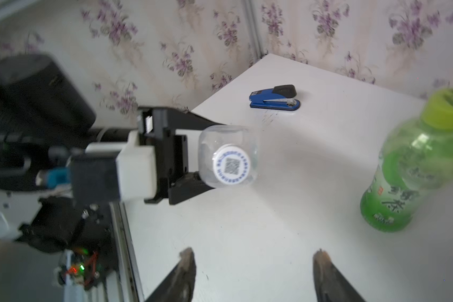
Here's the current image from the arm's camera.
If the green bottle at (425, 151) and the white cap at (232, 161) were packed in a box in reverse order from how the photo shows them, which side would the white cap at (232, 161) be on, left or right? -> right
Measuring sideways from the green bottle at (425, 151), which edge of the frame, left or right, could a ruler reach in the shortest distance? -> right
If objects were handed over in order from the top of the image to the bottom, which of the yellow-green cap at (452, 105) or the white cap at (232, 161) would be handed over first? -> the yellow-green cap
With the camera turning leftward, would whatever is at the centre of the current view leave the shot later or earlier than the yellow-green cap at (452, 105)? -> later
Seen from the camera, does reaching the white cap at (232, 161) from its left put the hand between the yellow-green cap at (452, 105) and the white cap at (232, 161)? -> no
